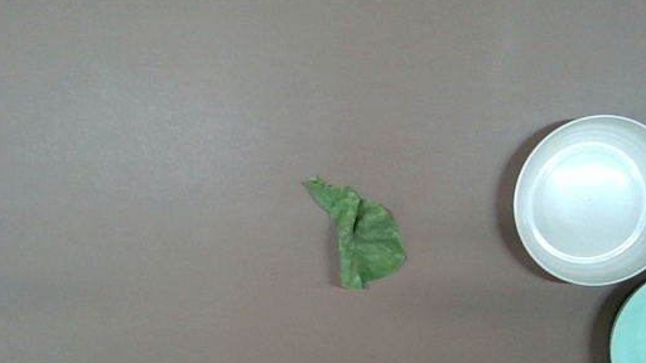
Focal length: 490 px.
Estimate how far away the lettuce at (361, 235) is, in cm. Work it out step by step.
Actual size ≈ 11.7 cm
Edge pixels: (344, 187), (377, 278)
Apparent size = √((377 − 344)² + (278 − 187)²) = 97 px
Distance from the camera = focal length × actual size ÷ apparent size = 490 × 11.7 ÷ 97 = 59.1 cm
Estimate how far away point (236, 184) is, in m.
0.585
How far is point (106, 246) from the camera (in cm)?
59.3
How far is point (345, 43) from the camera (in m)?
0.566
